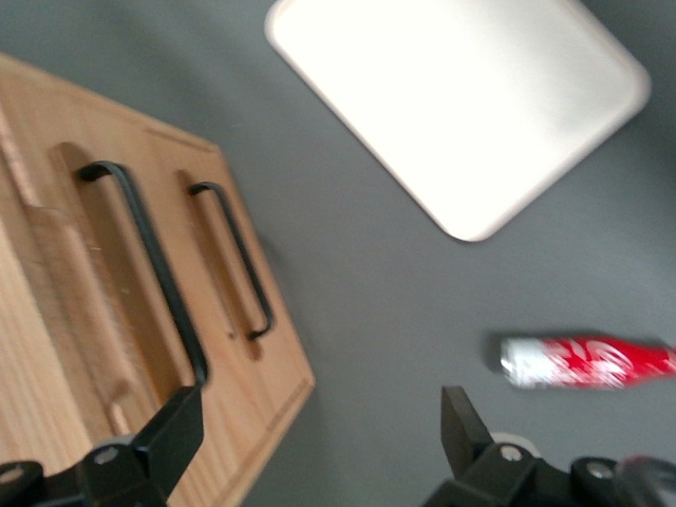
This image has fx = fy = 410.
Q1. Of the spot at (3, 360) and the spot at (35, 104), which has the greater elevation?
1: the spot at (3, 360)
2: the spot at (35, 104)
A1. 1

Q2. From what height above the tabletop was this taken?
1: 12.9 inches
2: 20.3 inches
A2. 2

